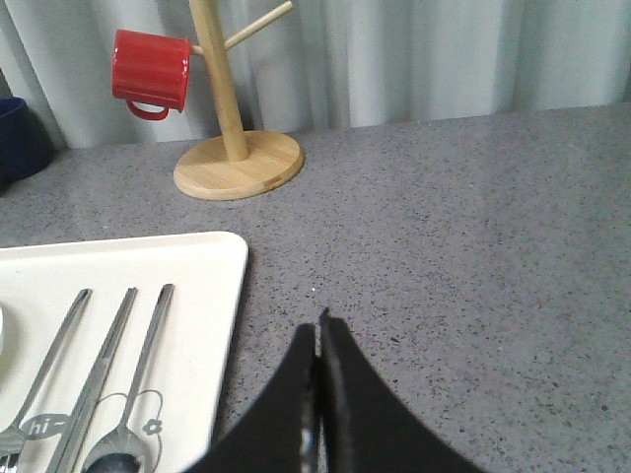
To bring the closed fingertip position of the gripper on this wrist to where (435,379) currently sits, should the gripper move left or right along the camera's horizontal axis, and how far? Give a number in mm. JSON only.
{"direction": "right", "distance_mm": 75}

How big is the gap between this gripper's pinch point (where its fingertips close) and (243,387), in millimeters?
222

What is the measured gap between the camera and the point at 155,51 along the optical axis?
1.494 feet

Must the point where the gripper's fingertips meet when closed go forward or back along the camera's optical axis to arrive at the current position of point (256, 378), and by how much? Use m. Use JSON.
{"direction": "forward", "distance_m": 0.207}

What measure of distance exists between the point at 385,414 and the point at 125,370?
1.021 feet

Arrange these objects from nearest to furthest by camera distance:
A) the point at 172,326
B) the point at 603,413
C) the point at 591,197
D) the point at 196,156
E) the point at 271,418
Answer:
the point at 271,418 → the point at 603,413 → the point at 172,326 → the point at 591,197 → the point at 196,156

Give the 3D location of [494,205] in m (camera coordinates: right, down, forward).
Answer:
(0.170, -0.018, 0.455)

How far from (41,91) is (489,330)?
60.5 centimetres

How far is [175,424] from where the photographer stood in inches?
11.91

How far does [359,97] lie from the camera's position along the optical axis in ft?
2.00

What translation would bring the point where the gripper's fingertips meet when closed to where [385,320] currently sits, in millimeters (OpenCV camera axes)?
(51, 38, 237)

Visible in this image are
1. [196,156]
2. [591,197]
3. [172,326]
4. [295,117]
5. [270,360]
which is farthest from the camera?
[295,117]

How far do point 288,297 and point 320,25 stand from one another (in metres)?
0.35

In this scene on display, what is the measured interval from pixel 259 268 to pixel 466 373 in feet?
0.61

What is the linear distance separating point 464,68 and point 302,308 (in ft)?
1.27

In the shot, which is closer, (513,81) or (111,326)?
(111,326)

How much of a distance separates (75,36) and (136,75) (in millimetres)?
210

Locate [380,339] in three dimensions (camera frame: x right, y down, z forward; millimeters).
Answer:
(47, 80, 339)

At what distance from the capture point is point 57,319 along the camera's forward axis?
0.39m

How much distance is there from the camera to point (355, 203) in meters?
0.48

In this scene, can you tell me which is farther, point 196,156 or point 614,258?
point 196,156

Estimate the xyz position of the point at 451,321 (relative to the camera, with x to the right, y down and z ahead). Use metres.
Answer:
(0.099, 0.069, 0.346)

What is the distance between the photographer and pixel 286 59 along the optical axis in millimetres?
589

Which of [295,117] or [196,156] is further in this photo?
[295,117]

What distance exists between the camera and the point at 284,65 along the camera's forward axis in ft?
1.94

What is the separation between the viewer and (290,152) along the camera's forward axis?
0.56 meters

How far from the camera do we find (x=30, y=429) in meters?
0.31
